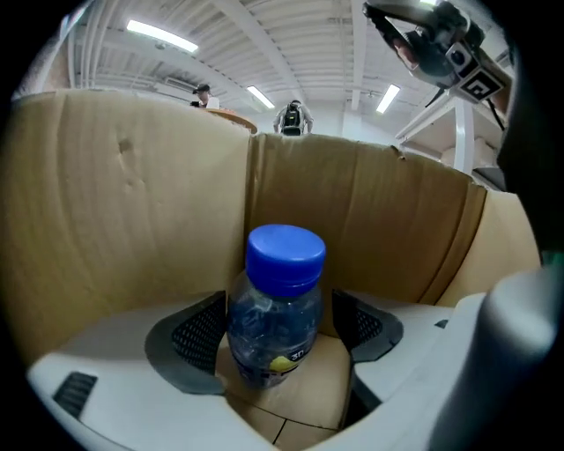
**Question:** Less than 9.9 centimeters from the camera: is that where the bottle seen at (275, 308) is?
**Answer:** Yes.

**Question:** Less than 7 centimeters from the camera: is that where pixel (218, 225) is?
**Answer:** No.

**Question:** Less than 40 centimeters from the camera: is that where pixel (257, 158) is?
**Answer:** Yes.

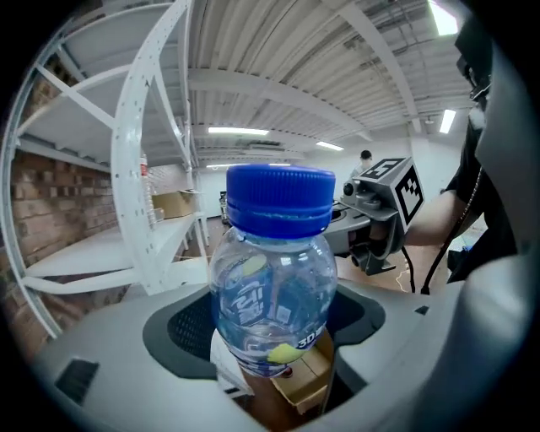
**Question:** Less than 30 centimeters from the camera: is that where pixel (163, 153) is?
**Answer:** No.

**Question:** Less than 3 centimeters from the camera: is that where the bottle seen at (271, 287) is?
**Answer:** No.

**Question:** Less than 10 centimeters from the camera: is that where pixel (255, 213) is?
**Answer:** Yes.

